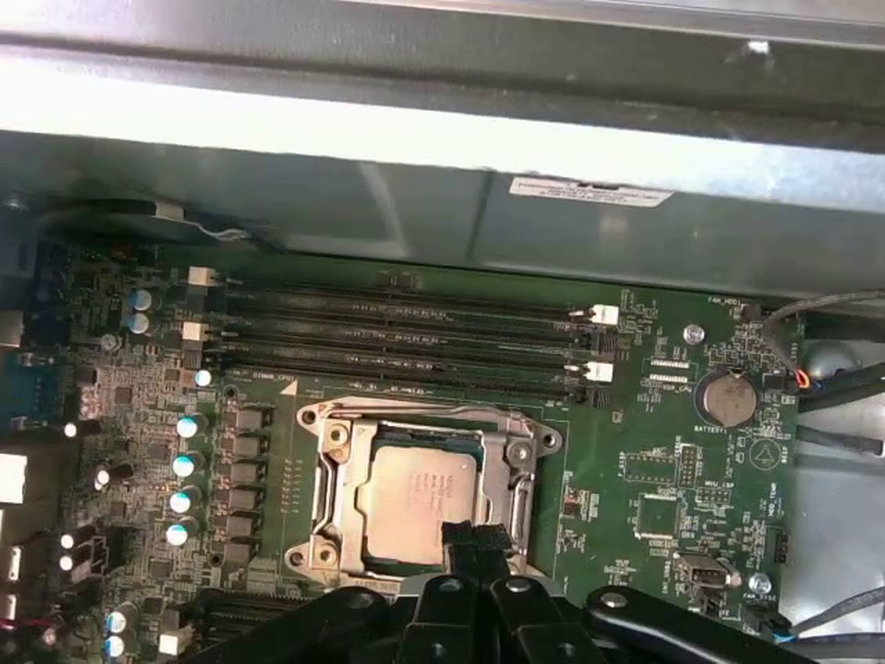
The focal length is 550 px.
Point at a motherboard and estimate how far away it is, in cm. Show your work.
Pixel: (281, 418)
Endpoints: (79, 453), (791, 453)
Size in pixels = 791 - 79 = 712 px
Actual size ~ 28.4 cm
Depth = focal length * actual size / size in pixels = 550 * 28.4 / 712 = 21.9 cm
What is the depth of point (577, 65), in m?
0.064
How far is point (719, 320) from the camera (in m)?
0.215
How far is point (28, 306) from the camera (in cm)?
19.8
